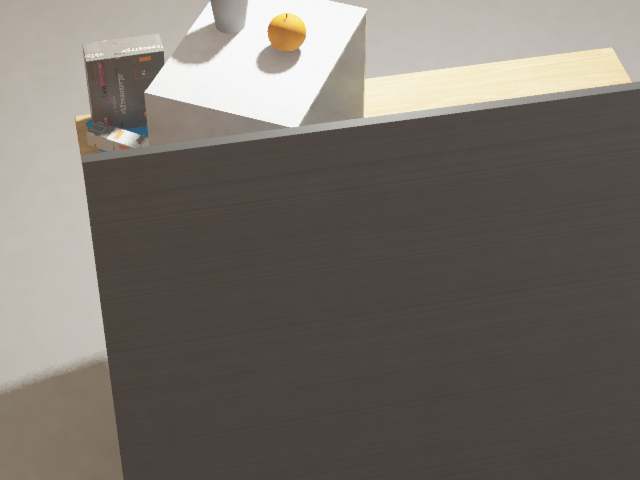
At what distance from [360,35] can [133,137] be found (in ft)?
1.76

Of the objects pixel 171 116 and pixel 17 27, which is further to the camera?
pixel 17 27

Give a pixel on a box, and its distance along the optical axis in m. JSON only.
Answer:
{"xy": [121, 78], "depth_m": 3.390}

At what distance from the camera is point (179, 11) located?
5.05 metres

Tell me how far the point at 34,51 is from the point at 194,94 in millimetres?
1937

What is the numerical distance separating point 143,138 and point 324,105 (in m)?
0.41

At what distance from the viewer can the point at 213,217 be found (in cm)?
278.6

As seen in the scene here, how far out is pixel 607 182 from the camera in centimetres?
293.5

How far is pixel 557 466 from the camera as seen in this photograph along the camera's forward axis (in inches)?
138.42

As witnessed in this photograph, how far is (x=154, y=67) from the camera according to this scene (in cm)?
339.1

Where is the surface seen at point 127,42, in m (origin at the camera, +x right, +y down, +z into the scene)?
(-0.412, -0.423, 3.387)

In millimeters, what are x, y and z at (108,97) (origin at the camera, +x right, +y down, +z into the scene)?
(-457, -308, 3416)

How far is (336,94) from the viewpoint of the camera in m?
3.47

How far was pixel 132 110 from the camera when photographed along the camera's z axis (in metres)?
3.46

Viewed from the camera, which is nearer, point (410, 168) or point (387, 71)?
point (410, 168)

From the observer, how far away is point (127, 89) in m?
3.41

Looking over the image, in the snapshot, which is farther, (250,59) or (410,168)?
(250,59)

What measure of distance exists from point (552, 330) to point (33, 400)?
4.492ft
